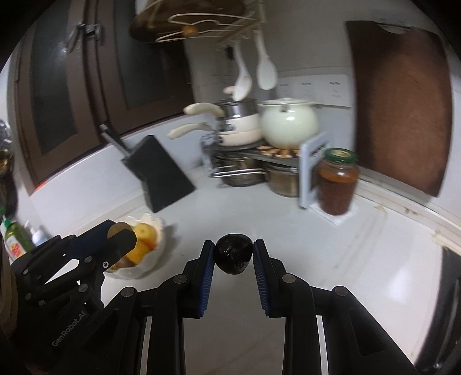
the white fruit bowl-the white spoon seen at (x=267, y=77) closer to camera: the white fruit bowl
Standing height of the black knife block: 21.4 cm
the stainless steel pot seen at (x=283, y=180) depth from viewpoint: 46.1 cm
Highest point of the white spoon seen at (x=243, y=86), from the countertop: 45.5 cm
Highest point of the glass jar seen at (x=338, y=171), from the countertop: 14.8 cm
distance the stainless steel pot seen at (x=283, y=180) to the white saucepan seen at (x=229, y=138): 20.2 cm
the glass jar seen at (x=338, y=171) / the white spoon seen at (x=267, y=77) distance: 30.9 cm
